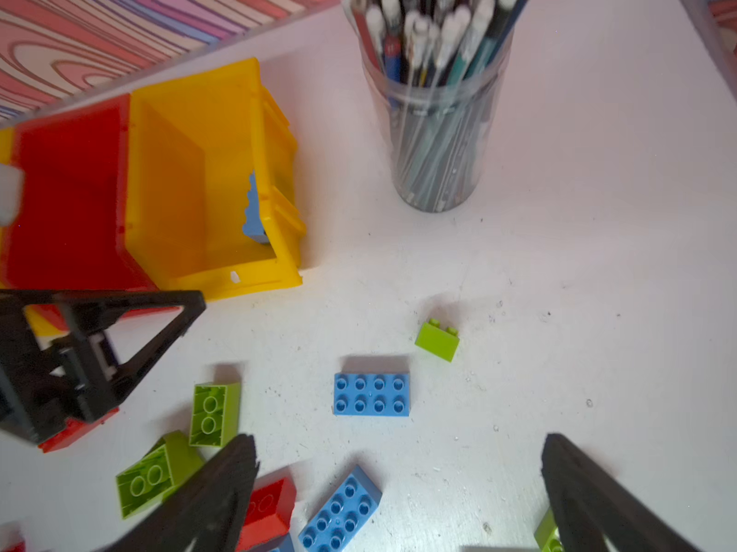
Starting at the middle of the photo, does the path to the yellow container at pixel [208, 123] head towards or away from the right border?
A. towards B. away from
B.
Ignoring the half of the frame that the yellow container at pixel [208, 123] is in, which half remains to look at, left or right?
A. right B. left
A.
